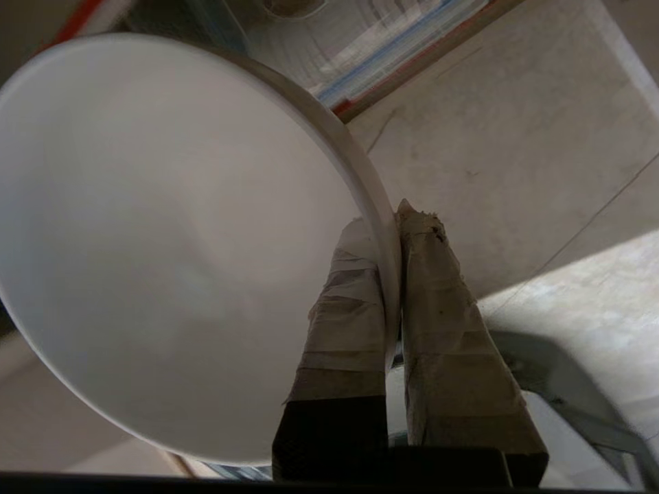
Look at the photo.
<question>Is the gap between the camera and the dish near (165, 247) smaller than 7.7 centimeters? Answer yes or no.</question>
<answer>no</answer>
